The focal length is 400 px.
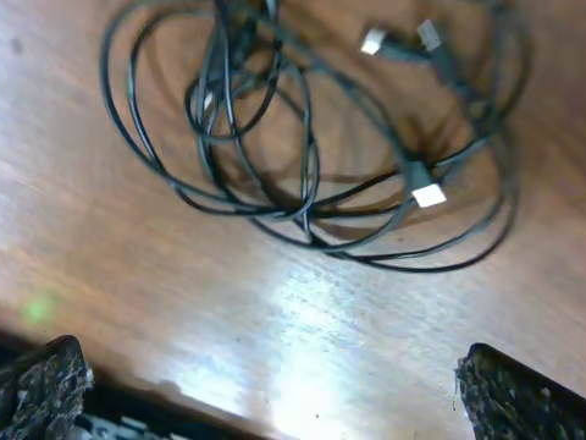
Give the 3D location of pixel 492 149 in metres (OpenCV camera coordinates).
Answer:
(0.108, -0.038, 0.217)

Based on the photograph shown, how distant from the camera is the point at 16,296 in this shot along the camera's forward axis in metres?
0.26

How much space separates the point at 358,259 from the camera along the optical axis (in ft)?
0.83

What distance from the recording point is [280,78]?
0.20 meters

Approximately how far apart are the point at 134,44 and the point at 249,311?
0.580 feet

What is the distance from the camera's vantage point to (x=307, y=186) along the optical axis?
0.739 ft

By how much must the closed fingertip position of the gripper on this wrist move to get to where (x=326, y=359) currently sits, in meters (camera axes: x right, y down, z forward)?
(0.029, 0.072, 0.206)

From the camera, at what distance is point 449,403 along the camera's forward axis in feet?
1.09

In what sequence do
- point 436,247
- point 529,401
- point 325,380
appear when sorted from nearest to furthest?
point 529,401 → point 436,247 → point 325,380

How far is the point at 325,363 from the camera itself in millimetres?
303

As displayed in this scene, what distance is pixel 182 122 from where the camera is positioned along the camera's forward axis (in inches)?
8.10

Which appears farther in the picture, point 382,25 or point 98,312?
point 98,312

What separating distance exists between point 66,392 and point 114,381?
10.29 inches

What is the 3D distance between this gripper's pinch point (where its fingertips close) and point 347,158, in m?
0.14

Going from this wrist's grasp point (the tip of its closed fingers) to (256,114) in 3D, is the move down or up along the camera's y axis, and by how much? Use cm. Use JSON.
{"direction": "up", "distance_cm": 8.8}

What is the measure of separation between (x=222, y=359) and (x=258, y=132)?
0.18 m

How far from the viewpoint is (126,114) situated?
0.20 metres

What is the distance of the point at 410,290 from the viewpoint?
0.876 feet

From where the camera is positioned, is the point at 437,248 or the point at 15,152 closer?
the point at 15,152

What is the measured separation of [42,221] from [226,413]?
0.21 metres

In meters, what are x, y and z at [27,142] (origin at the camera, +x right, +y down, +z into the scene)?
(-0.144, -0.042, 0.209)

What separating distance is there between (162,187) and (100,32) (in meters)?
0.08

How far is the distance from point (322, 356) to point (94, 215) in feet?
0.61

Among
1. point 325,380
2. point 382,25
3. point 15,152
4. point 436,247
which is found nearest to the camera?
point 382,25

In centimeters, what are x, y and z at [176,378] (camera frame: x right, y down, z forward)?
(-9.2, 12.5, 31.0)

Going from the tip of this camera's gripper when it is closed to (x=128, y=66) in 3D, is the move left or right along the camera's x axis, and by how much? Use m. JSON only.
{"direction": "left", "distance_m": 0.077}

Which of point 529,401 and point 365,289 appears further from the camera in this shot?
point 365,289
